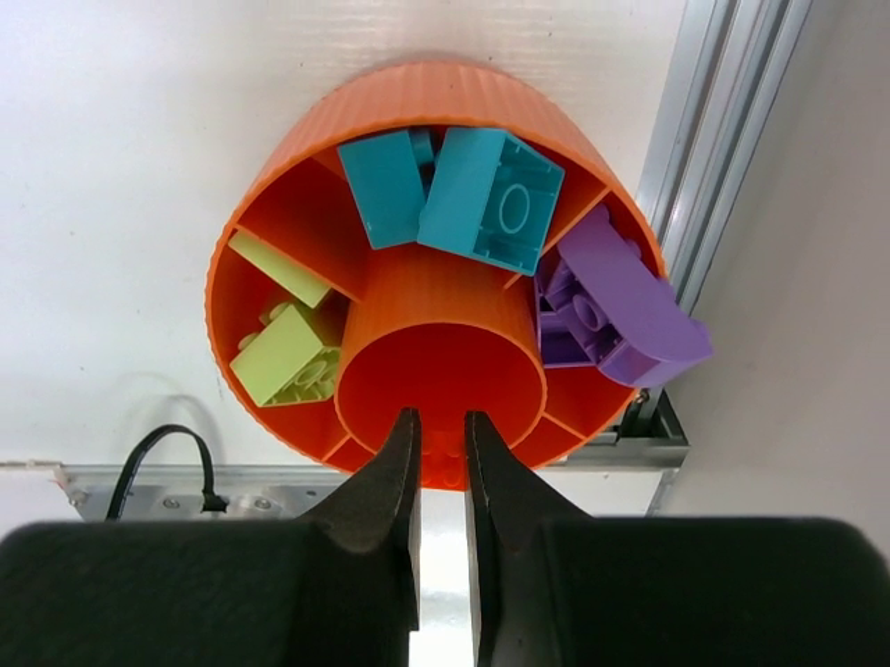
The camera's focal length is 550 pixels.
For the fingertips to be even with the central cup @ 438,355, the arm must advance 0.05 m.
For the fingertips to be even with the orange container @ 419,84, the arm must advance 0.08 m.
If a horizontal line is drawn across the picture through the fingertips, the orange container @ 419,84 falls above it.
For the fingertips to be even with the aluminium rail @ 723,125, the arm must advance 0.16 m.
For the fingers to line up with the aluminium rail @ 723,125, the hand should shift 0.13 m to the right.
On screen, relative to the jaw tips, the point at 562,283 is higher.
